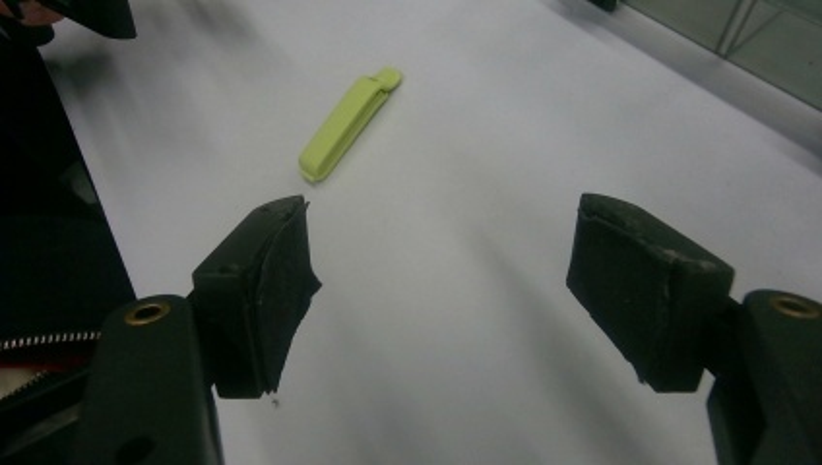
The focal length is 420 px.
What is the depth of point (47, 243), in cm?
25.0
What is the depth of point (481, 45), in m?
0.199
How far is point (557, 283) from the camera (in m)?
0.152
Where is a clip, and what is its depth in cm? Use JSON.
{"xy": [346, 124], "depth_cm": 19.3}
